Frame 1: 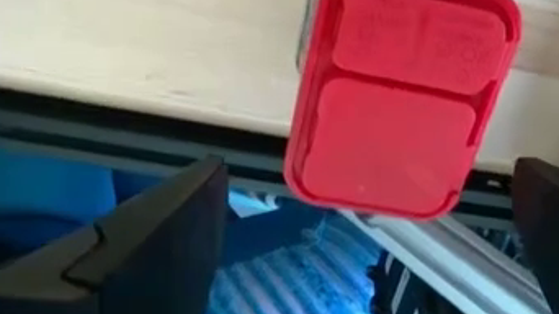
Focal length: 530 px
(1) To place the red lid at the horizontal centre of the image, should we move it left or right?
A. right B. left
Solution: B. left
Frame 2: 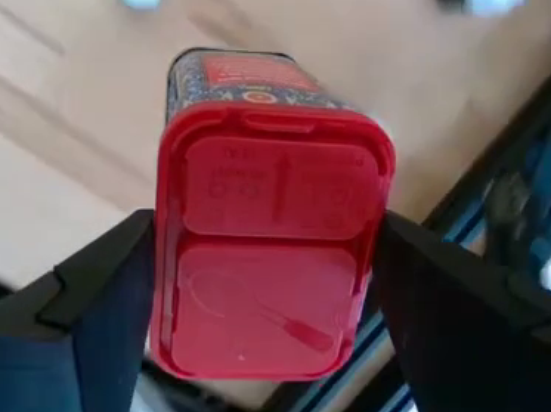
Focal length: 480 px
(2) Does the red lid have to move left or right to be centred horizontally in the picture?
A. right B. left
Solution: A. right
